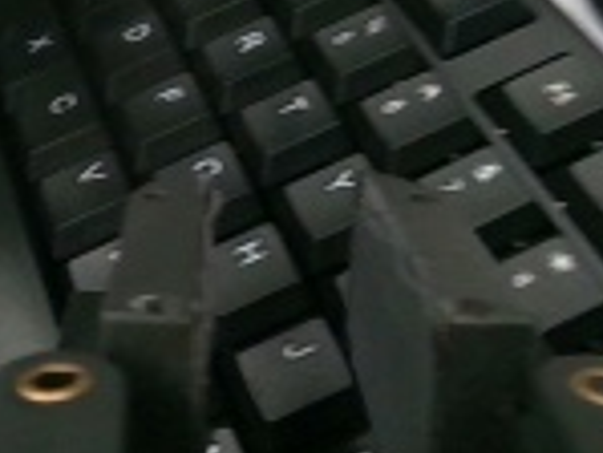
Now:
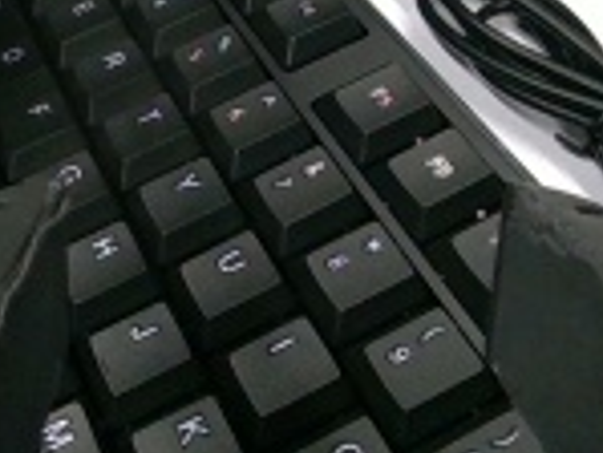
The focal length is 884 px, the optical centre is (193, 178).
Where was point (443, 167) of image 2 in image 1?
out of view
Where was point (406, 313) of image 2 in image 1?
[594, 344]
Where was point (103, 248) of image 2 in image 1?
[247, 253]
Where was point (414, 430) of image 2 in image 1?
out of view
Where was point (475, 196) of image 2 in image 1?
out of view
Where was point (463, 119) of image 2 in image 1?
out of view
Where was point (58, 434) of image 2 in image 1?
out of view
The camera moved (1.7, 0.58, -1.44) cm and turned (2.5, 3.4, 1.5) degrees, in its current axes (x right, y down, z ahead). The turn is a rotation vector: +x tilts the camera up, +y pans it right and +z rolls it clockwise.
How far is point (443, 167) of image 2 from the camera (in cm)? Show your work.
In image 1: out of view, so can't triangulate
Depth ≈ 15.3 cm
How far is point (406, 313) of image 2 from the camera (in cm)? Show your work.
In image 1: (594, 344)
Lens distortion: small
Corrected for the turn = (594, 344) rotated by (-2.5, -3.4, -1.5) degrees = (540, 370)
Disparity in x = 540 - 406 = 134 px
Pixels from centre = 540 - 193 = 347 px
Depth = (focal length * move right - pixels from centre * move ahead) / disparity = (884 * 1.7 - 347 * (-1.44)) / 134 = (1502.8 - (-499.68)) / 134 = 2002.48 / 134 = 14.9 cm
